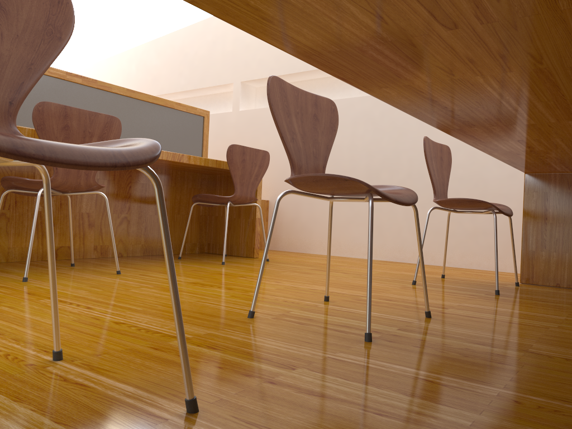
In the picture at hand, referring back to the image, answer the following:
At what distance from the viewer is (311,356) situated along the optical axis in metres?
1.02

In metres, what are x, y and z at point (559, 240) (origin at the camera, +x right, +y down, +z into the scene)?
(1.33, 0.13, 2.41)

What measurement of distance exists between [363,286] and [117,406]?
1.52 metres

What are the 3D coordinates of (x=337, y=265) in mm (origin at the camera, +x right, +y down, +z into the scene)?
(313, 313, 3029)

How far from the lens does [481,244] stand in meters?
3.17

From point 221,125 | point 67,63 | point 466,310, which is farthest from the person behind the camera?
point 67,63

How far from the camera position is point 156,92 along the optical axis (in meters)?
5.08

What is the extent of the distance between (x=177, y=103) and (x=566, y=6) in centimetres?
297

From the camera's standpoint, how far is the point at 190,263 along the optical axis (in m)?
2.78

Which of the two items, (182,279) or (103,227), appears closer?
(182,279)

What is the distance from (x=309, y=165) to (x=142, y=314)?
0.65m

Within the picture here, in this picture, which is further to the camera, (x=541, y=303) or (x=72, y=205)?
(x=72, y=205)

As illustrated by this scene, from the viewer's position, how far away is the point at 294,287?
201cm

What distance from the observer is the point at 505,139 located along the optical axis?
155cm

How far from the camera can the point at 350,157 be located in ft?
12.3

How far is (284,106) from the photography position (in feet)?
4.75

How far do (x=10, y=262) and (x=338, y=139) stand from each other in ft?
7.79

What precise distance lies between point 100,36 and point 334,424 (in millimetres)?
6163

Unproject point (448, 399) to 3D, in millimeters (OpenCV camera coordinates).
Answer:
(264, 301, 806)

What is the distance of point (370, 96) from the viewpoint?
366 cm

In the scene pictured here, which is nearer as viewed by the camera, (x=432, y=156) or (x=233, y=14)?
(x=233, y=14)

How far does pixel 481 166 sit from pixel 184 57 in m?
3.06

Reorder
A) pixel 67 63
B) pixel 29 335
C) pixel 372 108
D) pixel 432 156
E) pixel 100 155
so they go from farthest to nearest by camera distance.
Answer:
1. pixel 67 63
2. pixel 372 108
3. pixel 432 156
4. pixel 29 335
5. pixel 100 155
